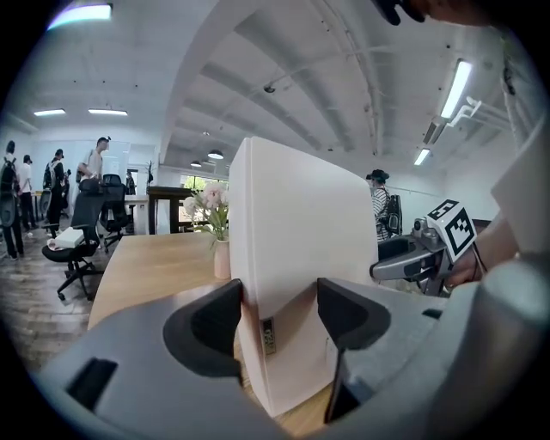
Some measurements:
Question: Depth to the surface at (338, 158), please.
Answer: Approx. 204.2 inches.

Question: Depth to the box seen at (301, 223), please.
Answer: Approx. 3.9 inches.

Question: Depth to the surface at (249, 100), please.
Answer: Approx. 108.5 inches.

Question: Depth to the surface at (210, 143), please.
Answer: Approx. 210.4 inches.

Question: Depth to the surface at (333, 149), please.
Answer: Approx. 205.9 inches.

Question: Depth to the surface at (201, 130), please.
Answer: Approx. 166.2 inches.

